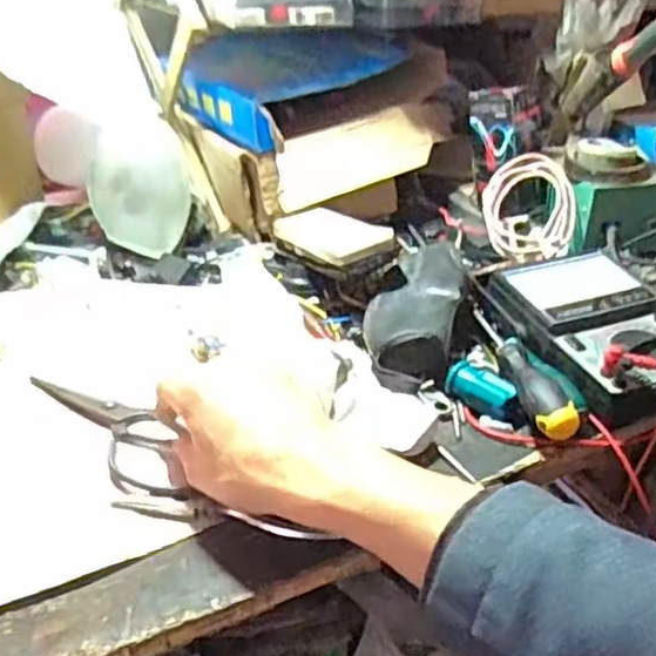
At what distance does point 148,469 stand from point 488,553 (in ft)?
0.830

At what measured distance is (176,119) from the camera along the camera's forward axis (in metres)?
0.831

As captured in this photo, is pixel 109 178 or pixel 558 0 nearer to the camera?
pixel 109 178

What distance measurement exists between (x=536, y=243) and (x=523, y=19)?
0.270 m

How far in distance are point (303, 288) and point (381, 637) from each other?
292 mm

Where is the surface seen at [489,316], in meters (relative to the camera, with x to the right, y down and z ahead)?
(0.133, -0.009, 0.629)

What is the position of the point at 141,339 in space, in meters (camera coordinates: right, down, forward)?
(-0.143, 0.011, 0.631)

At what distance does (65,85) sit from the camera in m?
0.735

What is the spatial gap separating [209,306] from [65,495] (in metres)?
0.213

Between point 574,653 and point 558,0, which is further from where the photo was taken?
point 558,0

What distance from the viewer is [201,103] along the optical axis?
805 millimetres

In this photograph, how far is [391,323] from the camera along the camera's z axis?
1.936 ft

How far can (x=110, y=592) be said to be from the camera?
1.412 feet

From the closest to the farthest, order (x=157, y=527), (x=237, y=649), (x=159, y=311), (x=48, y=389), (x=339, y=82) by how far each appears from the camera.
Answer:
(x=157, y=527) < (x=237, y=649) < (x=48, y=389) < (x=159, y=311) < (x=339, y=82)

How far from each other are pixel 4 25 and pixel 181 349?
35.1 cm

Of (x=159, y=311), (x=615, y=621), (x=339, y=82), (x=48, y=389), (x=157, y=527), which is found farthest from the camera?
(x=339, y=82)

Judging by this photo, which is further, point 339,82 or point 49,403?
point 339,82

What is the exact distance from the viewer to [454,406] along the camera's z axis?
553mm

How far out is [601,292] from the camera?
60.0 centimetres

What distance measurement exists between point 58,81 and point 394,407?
1.418 ft

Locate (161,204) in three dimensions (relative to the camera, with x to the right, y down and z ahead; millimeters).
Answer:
(-144, -106, 719)

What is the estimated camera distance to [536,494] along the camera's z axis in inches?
14.33

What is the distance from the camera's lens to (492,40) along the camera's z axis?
34.08 inches
